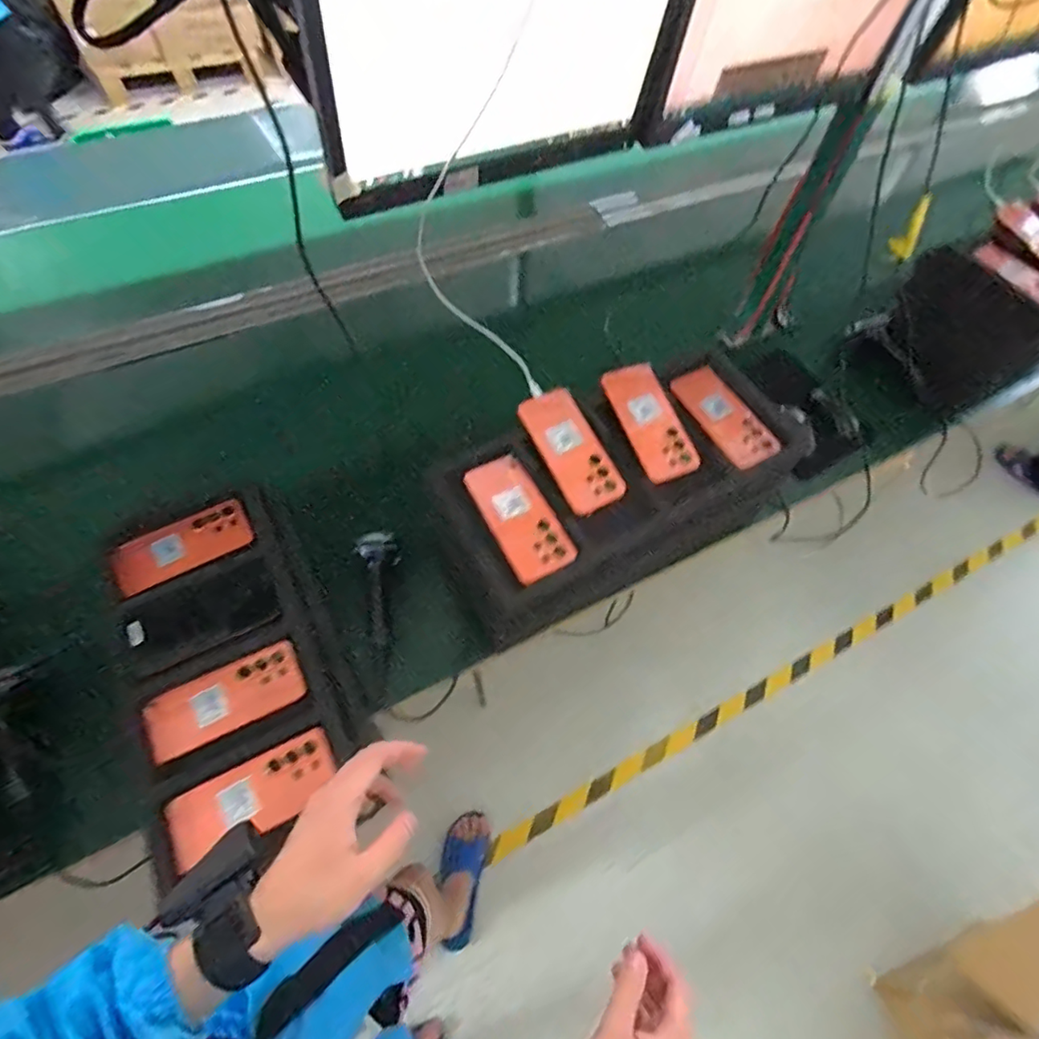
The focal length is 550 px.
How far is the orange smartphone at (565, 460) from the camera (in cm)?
72.9
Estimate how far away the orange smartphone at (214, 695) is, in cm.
65.4
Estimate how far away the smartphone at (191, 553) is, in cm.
75.2
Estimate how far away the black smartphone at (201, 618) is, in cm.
71.5
